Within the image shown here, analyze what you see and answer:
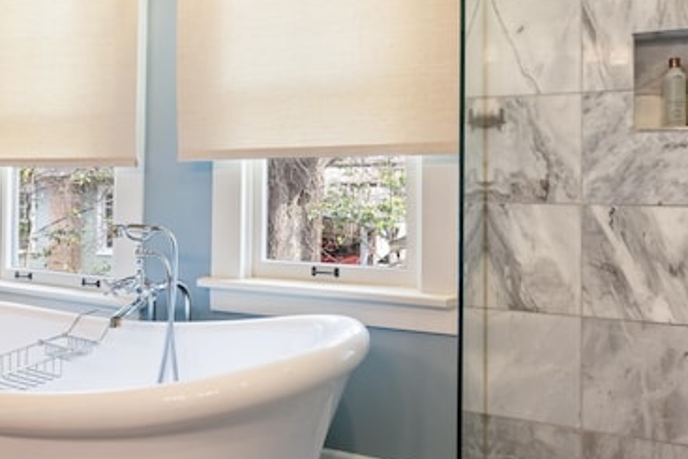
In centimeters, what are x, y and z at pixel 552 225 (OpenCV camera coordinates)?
(61, -2, 164)

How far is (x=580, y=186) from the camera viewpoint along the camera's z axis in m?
1.60

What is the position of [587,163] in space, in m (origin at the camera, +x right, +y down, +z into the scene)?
(0.70, -0.19, 1.59)

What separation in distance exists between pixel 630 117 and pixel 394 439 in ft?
3.86

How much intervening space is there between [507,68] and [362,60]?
0.44 metres

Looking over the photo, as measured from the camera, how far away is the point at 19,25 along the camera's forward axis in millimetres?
1984

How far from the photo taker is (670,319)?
1.57m

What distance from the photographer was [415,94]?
5.17 feet

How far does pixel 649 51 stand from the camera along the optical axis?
62.8 inches

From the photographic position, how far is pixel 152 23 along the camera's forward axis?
1.90 m

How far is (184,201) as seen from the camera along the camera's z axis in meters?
1.91

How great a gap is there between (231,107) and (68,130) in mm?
684

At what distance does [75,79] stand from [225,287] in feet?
3.21

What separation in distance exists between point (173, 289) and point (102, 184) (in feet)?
2.07

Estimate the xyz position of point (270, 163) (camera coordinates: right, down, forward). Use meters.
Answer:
(-0.26, -0.24, 1.87)

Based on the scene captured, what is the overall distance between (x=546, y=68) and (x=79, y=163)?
1.63 meters

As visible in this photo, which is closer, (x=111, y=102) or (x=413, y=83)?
(x=413, y=83)

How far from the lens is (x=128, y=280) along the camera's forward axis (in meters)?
1.71

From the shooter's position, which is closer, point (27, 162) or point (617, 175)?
point (617, 175)

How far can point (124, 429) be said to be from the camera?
37.4 inches

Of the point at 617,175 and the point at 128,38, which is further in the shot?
the point at 128,38
